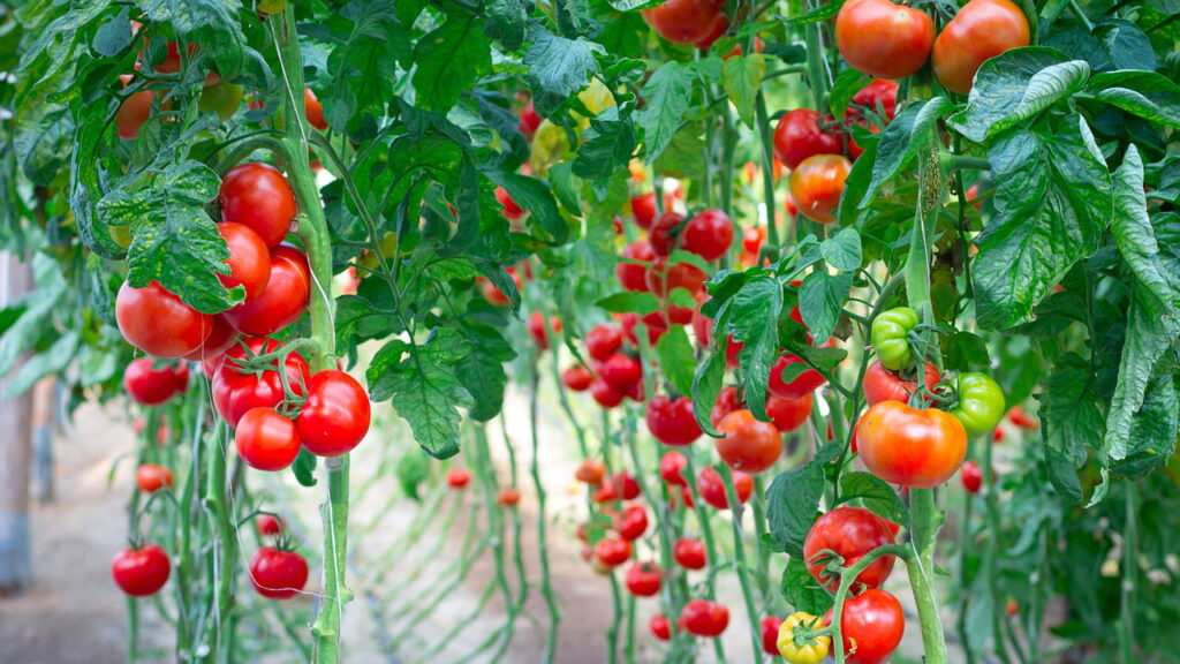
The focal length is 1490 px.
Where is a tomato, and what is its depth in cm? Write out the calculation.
Location: (910, 444)
Edge pixels: (855, 432), (966, 455)
Apparent size = √((966 − 855)² + (455 − 432)²) = 113 px
Actual size ≈ 7.4 cm
Depth = focal length × actual size / apparent size = 1490 × 7.4 / 113 = 97.6 cm
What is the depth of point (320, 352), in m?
1.040
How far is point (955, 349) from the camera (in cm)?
114.1
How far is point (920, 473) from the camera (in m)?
0.983
